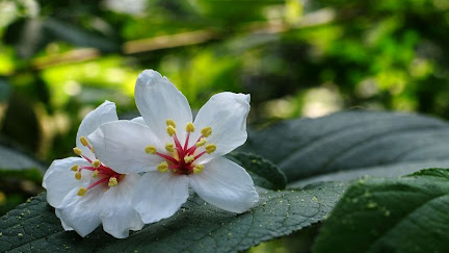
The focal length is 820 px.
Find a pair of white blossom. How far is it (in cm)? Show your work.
Pixel: (151, 161)
Endpoints: (47, 197), (244, 128)
Size in pixels = sqrt((244 - 47)**2 + (197 - 128)**2) = 209 px
True size ~ 6.5 cm
Depth = focal length * true size / size in pixels = 820 * 6.5 / 209 = 25.5 cm
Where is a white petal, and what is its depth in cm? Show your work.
Pixel: (126, 147)
Endpoints: (89, 135), (162, 158)
Size in pixels = sqrt((162 - 89)**2 + (158 - 135)**2) = 77 px
True size ~ 2.3 cm
Depth = focal length * true size / size in pixels = 820 * 2.3 / 77 = 24.5 cm
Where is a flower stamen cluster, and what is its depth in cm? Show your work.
Pixel: (184, 152)
Endpoints: (157, 165), (211, 132)
Size in pixels = sqrt((211 - 157)**2 + (165 - 132)**2) = 63 px
True size ~ 2.0 cm
Depth = focal length * true size / size in pixels = 820 * 2.0 / 63 = 26.0 cm
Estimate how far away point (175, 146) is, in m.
0.259
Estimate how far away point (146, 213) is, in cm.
24.0
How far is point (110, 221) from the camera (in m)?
0.246
